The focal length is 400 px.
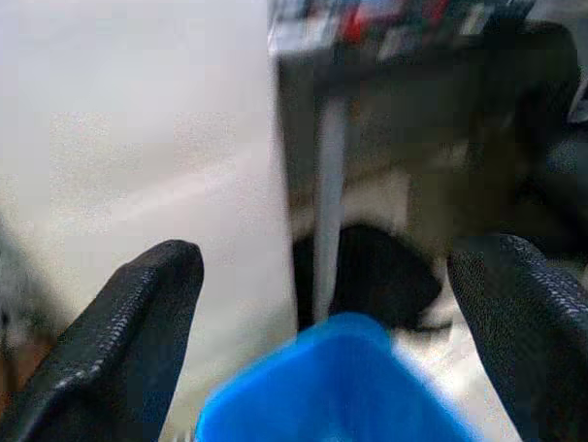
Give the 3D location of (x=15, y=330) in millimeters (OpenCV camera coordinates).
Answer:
(-602, 237, 860)

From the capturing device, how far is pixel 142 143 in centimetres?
37.9

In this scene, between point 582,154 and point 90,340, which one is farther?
point 582,154

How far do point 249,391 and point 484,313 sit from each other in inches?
19.86

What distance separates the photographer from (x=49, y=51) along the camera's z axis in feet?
0.993

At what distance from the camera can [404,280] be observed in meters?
0.924

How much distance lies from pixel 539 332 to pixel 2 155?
390 millimetres

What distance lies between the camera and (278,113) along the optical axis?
445mm

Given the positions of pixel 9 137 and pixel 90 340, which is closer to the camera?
pixel 90 340

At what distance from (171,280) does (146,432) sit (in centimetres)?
2.8

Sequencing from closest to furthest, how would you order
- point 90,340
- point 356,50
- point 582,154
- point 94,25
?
point 90,340, point 94,25, point 356,50, point 582,154

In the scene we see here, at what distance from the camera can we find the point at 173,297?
8.3 cm

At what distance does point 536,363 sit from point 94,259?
44.5 cm

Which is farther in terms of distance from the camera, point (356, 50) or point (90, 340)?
point (356, 50)

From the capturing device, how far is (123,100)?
348mm

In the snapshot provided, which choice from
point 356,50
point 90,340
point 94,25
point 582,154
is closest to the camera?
point 90,340

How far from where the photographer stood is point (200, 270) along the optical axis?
10.5cm

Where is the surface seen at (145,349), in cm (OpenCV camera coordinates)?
(-2.6, 2.2, 6.8)

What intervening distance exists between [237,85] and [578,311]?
0.381m

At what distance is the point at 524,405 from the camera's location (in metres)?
0.071

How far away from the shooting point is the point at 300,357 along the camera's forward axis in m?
0.568

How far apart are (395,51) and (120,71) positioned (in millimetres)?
278

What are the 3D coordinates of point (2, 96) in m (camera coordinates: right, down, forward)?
(-0.223, -0.095, 0.305)
